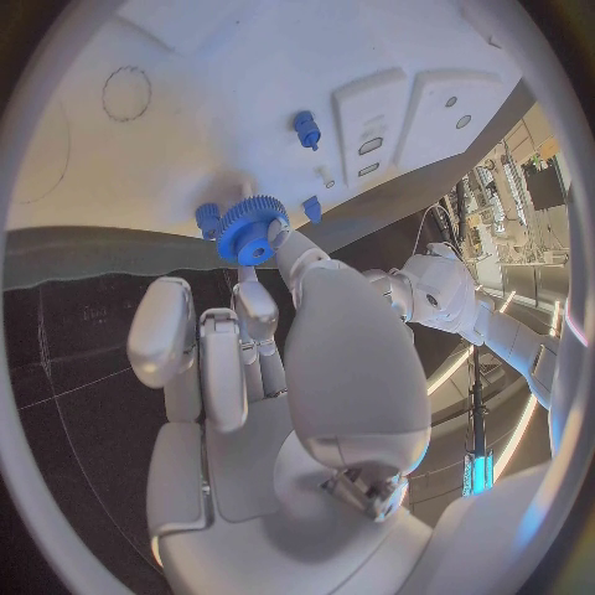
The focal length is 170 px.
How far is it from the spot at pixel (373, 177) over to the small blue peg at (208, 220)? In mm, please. Close to 186 mm.
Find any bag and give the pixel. This photo doesn't show any bag.
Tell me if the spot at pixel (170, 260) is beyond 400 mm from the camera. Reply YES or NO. NO.
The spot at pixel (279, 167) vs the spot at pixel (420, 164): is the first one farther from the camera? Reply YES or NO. NO.
